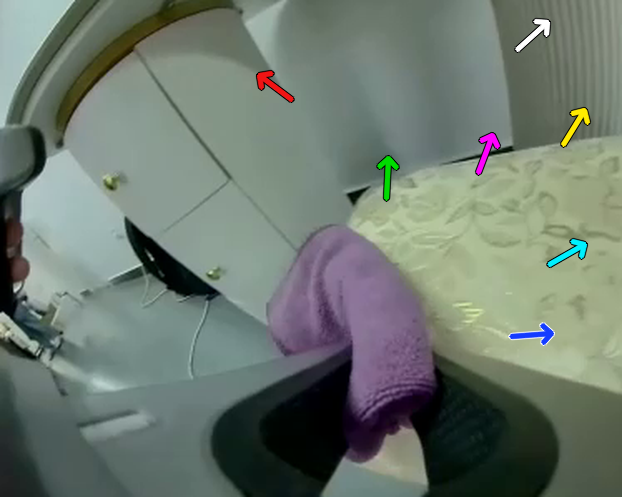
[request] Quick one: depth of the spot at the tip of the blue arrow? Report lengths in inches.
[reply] about 3.1 inches
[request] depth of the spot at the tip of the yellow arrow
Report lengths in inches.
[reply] about 6.7 inches
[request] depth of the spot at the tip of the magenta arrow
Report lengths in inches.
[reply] about 23.0 inches
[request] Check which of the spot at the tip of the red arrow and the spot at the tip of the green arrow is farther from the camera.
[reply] the spot at the tip of the green arrow
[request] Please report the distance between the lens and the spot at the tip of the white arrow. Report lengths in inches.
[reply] about 5.4 inches
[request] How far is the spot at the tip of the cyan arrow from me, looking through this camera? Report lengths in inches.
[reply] about 3.3 inches
